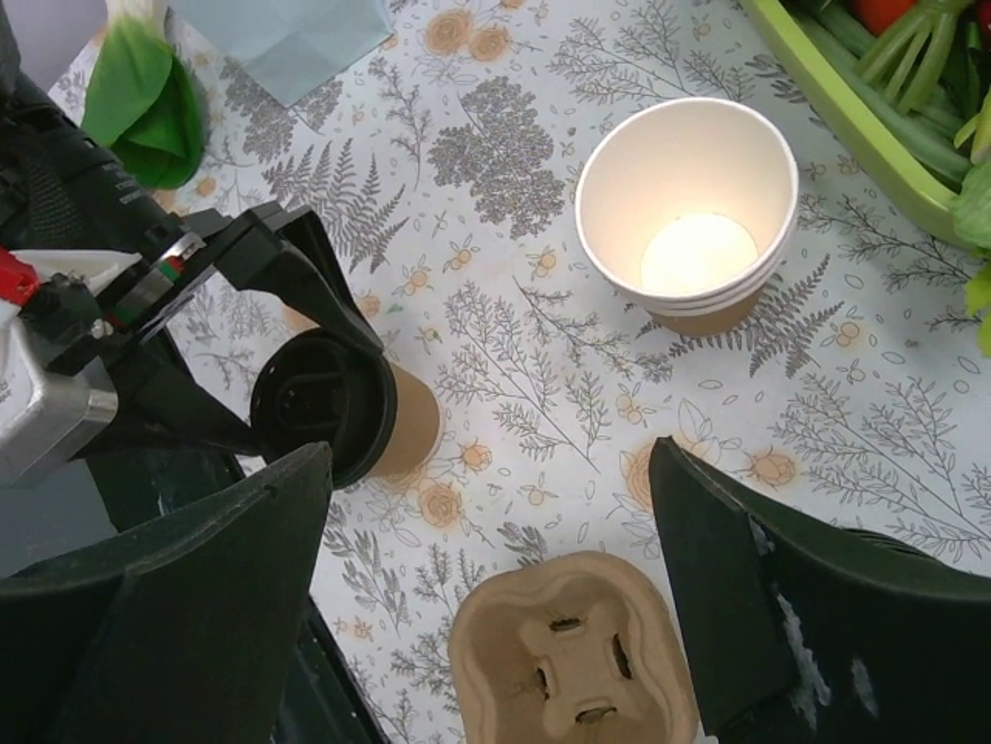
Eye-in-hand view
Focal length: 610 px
Input: How close are the fingertips to the brown pulp cup carrier @ (565, 650), distance-wise (cm)?
Output: 21.1
Input: What's the sideways correction so the jaws line up with the black lid @ (321, 391) (cm)? Use signs: + is right.
Output: -9.0
Input: How far ahead, along the approach direction, is the black lid @ (321, 391) from the gripper fingers (cm)?
Output: 11.6
